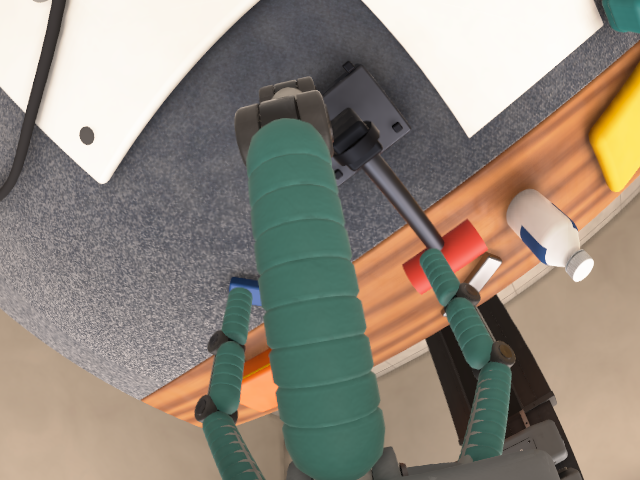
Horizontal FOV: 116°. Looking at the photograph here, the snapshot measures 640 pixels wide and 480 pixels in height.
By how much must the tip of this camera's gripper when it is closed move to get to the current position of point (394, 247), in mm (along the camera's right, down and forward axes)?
(95, 15, 229)

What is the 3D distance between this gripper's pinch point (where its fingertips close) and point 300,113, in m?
0.12

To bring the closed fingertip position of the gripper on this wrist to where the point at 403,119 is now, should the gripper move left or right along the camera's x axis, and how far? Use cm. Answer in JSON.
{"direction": "right", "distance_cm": 7.9}

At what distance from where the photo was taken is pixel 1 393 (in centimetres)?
79.7

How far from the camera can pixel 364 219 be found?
0.38 metres

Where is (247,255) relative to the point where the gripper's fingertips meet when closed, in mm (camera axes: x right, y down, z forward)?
(-95, 25, 221)

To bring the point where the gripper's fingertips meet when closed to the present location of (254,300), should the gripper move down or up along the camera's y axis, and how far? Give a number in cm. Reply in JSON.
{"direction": "down", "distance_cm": 8.8}

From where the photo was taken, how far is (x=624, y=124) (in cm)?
27.1

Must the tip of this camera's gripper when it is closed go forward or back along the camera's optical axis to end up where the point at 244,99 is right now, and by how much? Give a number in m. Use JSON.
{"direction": "forward", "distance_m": 0.112}

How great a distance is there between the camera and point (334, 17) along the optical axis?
0.810ft

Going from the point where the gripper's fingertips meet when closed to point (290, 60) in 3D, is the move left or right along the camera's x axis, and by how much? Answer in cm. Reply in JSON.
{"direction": "left", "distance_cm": 3.1}

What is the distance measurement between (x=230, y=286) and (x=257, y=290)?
0.119 feet

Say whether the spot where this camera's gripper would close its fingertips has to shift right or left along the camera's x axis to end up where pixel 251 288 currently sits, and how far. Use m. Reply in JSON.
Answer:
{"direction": "left", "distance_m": 0.093}

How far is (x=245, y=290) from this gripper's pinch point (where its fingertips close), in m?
0.06

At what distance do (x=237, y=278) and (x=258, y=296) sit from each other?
3.7 cm

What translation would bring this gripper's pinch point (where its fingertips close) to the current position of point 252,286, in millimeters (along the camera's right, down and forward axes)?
(-91, 67, 231)

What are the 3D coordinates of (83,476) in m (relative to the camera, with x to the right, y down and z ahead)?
(-1.126, 1.126, 0.895)

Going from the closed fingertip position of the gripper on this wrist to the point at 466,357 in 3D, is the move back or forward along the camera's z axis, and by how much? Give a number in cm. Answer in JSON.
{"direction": "back", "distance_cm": 4.4}

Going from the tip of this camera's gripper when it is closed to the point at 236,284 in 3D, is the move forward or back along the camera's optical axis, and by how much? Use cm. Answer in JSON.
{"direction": "forward", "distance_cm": 22.7}
